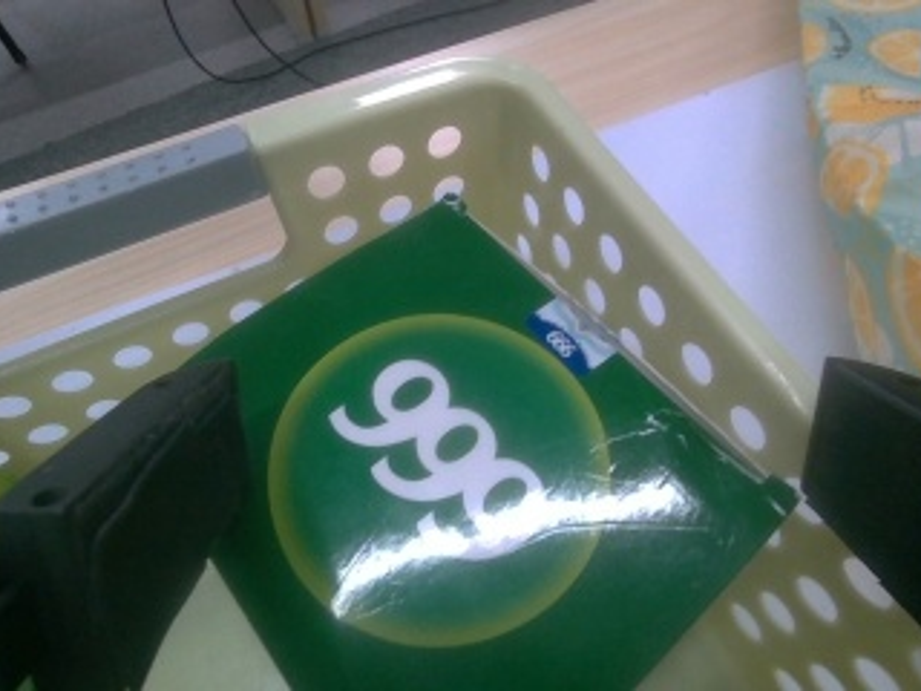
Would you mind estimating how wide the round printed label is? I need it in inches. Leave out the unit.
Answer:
2.1
